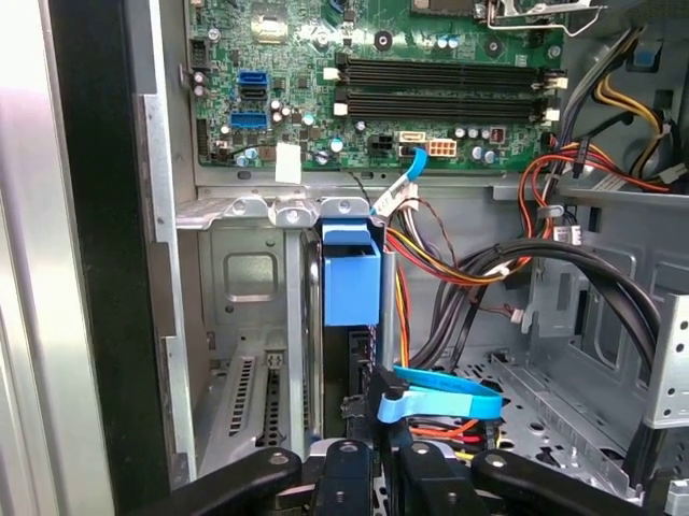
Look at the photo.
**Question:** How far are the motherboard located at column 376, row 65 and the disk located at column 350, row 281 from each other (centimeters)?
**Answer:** ~18.2 centimeters

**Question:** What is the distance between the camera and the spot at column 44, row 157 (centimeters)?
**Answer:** ~28.4 centimeters

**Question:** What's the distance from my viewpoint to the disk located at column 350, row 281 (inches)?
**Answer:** ~6.4 inches

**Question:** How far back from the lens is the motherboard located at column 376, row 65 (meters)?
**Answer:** ~0.279 meters

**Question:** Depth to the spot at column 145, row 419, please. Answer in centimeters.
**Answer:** ~14.4 centimeters

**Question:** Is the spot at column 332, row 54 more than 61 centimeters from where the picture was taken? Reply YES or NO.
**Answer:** NO

